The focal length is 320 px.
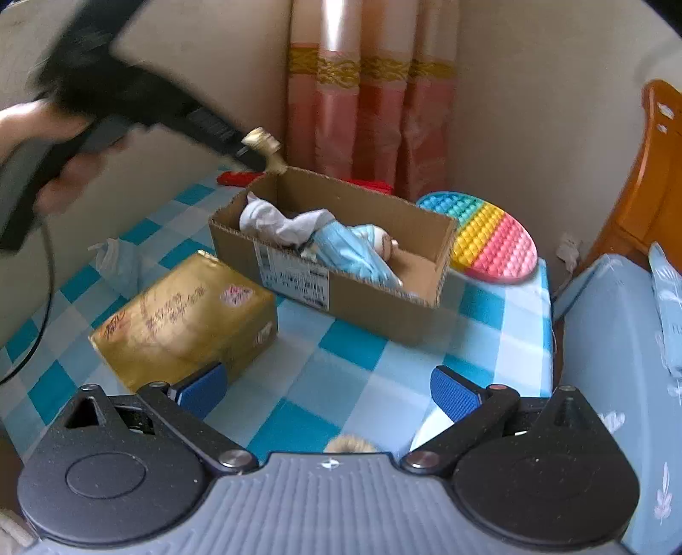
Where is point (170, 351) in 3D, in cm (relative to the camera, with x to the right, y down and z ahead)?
(-10.9, 3.9, 19.4)

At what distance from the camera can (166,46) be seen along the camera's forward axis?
282mm

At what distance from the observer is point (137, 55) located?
0.254 m

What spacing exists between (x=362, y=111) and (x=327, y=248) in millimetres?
400

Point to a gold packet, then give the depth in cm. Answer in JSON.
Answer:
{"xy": [183, 325], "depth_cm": 20.9}

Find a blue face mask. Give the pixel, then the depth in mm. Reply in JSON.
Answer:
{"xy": [350, 252], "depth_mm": 284}

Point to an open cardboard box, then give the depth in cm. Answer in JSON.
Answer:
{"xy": [354, 299], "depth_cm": 26.8}

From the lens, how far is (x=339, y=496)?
4.7 cm

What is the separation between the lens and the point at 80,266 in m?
0.322

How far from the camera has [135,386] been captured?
17.3cm

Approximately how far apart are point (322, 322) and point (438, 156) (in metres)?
0.846

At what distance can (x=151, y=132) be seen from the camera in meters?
0.345

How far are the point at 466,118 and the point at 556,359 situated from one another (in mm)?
812

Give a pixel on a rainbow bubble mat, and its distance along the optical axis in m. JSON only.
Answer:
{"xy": [490, 239], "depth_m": 0.398}

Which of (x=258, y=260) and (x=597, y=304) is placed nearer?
(x=258, y=260)

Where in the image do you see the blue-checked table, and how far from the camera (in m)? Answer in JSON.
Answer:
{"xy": [350, 350], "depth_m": 0.278}

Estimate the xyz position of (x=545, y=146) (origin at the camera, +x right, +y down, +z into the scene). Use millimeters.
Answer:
(686, -469, 767)

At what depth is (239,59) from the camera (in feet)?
1.351

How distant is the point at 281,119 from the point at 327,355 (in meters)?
0.544

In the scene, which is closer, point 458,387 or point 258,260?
point 458,387

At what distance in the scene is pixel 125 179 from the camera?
1.125 feet

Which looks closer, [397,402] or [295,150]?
[397,402]

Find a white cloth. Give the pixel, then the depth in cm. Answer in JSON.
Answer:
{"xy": [273, 220], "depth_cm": 30.5}
